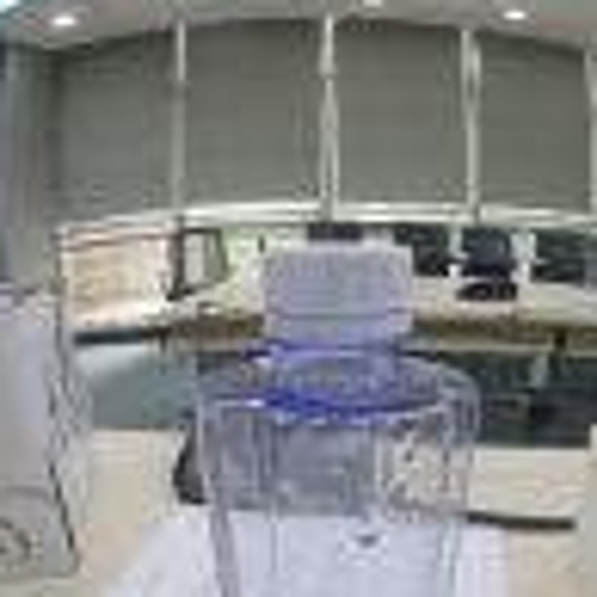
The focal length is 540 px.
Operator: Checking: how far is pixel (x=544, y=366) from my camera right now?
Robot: 183.0 centimetres
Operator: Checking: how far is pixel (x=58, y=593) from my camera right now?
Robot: 33.9 centimetres
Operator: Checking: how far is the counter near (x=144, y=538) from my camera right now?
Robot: 42.2 centimetres
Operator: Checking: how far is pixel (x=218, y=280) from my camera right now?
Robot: 492.1 centimetres
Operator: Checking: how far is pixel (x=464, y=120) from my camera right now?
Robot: 498.6 centimetres
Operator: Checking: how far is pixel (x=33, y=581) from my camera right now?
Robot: 35.3 centimetres
